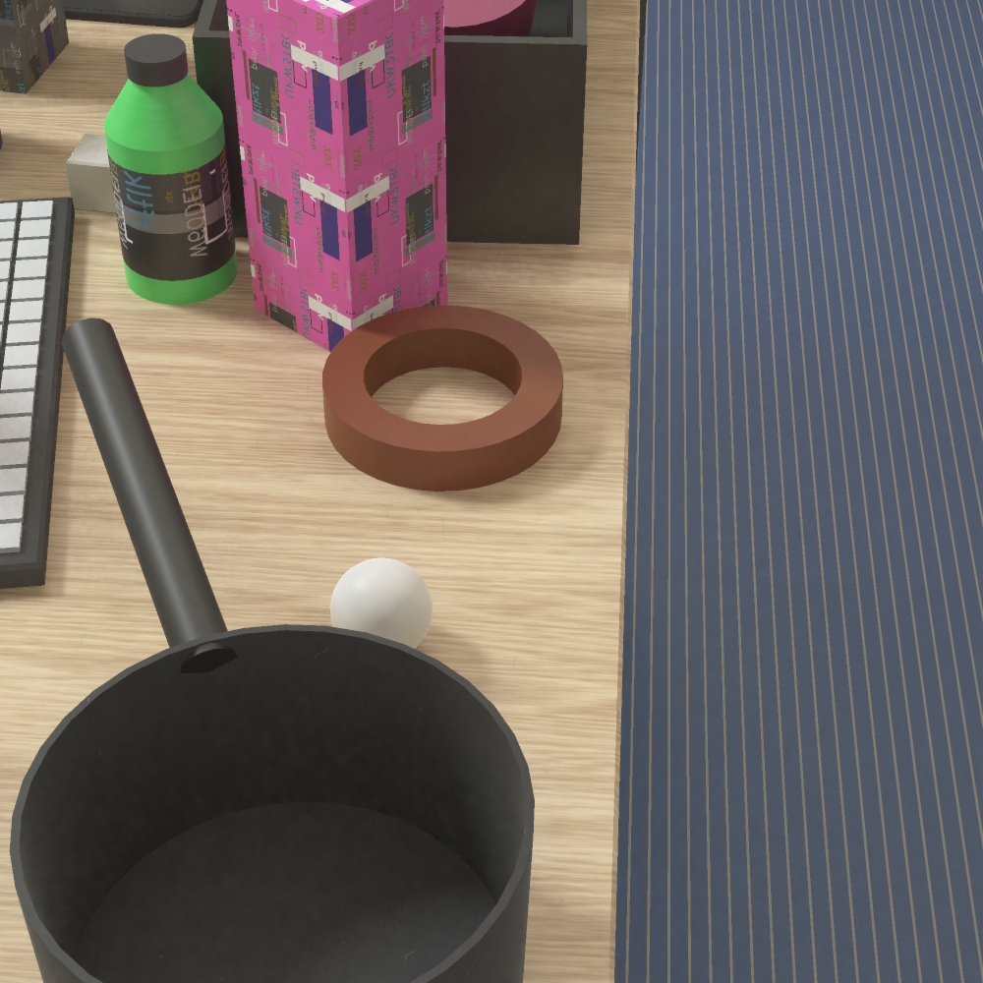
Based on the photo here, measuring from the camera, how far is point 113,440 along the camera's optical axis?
2.453 ft

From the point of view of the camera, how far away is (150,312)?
100.4 cm

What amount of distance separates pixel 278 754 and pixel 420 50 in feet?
1.147

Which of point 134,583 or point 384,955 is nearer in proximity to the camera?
point 384,955

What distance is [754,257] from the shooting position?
8.172 ft

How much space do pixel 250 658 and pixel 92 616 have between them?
0.158 m

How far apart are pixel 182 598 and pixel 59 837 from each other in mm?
95

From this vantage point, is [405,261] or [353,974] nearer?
[353,974]

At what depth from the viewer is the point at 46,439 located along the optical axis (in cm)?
90.2

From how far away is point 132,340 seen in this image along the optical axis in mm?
985

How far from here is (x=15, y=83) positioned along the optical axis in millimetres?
1172

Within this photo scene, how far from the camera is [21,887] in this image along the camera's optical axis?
23.87 inches

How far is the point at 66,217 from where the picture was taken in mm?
1047

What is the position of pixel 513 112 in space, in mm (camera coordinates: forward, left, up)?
(1002, -11, 196)

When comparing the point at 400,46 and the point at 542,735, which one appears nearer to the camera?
the point at 542,735

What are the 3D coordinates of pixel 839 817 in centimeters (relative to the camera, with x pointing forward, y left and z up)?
(178.9, -32.2, -30.1)

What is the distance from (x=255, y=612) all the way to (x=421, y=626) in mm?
84

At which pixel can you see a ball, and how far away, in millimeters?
[383,602], 786 millimeters
